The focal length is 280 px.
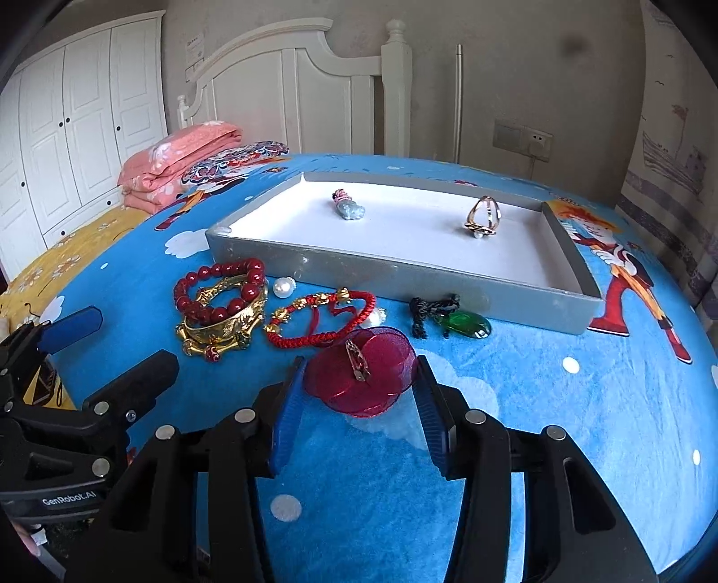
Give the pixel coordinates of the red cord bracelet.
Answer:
(323, 321)

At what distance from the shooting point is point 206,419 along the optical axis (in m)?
0.113

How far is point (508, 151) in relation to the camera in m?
0.643

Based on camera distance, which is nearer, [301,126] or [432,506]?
[432,506]

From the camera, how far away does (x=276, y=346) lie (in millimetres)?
150

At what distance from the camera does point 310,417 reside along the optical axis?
117 millimetres

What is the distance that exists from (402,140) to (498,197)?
615mm

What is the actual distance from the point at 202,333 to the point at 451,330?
0.142m

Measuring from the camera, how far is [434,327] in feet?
0.517

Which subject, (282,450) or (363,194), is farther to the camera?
(363,194)

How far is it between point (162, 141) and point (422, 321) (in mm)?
1389

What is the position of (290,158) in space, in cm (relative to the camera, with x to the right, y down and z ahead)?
(-14.2, -27.5, 49.3)

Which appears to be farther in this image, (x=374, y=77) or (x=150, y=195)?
(x=150, y=195)

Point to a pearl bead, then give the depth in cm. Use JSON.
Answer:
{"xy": [378, 316], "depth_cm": 15.4}

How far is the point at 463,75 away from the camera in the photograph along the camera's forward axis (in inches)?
20.53

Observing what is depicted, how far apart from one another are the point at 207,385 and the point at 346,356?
0.083m

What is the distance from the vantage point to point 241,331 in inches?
5.75

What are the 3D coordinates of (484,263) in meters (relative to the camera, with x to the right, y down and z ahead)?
(0.098, -0.026, 0.203)

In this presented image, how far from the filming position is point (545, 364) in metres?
0.131
